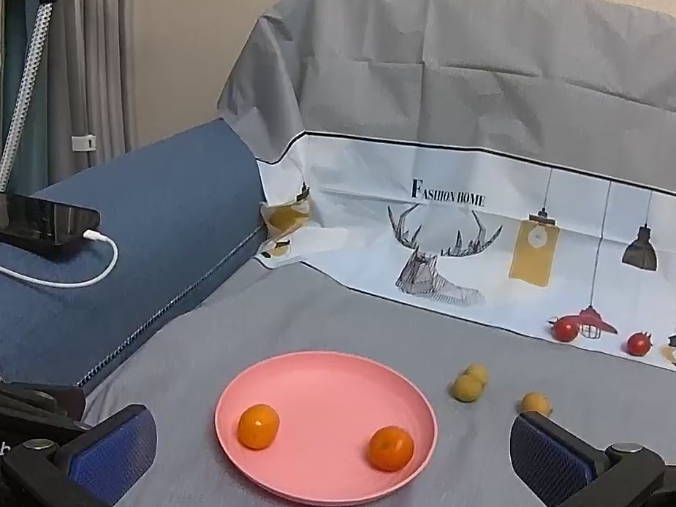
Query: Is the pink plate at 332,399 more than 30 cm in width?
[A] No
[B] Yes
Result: A
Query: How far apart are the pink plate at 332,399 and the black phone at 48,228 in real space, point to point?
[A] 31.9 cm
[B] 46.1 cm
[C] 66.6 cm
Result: A
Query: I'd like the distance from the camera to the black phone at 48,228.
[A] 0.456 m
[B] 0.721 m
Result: A
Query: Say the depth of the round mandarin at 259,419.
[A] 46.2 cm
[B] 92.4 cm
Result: A
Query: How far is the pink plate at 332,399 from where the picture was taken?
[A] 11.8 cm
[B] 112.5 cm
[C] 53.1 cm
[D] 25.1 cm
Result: C
